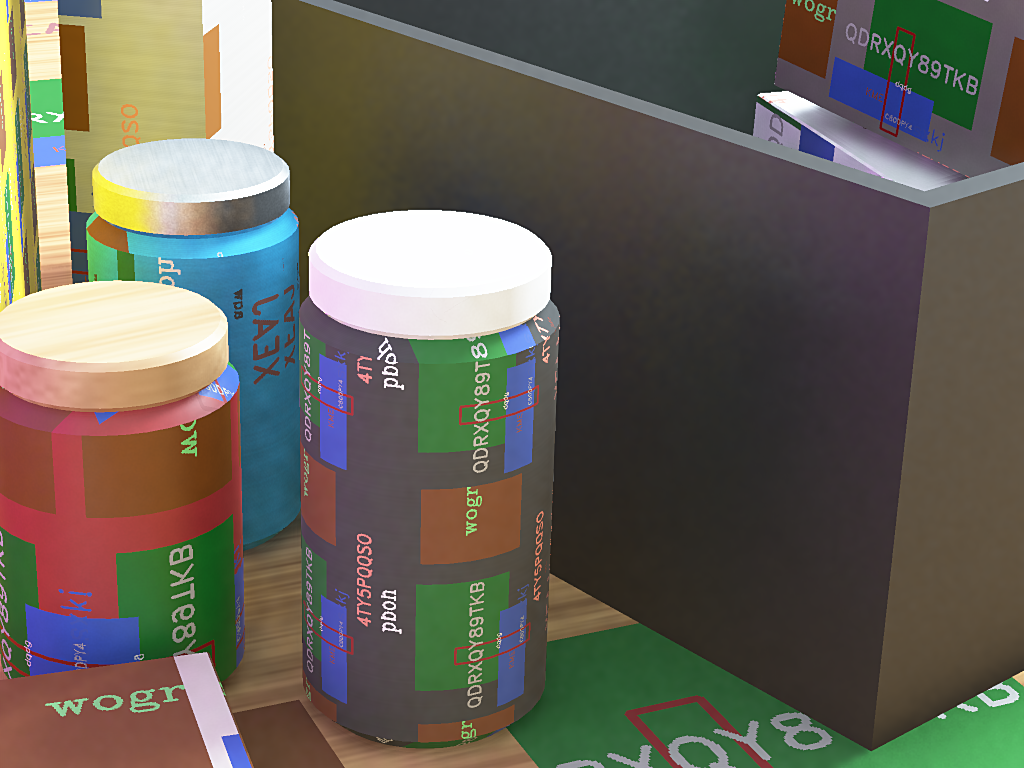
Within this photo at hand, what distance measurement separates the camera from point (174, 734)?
0.603 metres

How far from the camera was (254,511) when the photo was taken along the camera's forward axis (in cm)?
75.1

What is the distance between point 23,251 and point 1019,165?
0.397 metres

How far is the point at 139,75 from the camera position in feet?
2.767

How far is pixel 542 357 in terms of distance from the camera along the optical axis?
61.5 cm

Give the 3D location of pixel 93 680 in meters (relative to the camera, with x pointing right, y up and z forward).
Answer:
(-0.119, -0.084, 0.628)

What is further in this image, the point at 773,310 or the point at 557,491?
the point at 557,491

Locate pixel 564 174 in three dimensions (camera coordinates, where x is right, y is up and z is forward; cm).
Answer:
(1.7, 6.6, 69.7)

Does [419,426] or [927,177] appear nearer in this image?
[419,426]

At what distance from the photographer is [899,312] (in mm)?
606

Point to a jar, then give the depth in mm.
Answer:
(426,475), 609 mm

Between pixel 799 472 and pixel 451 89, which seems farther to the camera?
pixel 451 89

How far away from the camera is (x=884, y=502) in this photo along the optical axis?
0.627 m

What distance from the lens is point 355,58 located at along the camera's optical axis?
0.765 metres

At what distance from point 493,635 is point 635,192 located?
0.143 m

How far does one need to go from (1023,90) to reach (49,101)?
65.4cm

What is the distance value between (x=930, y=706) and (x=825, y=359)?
0.387 feet

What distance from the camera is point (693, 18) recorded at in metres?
0.931
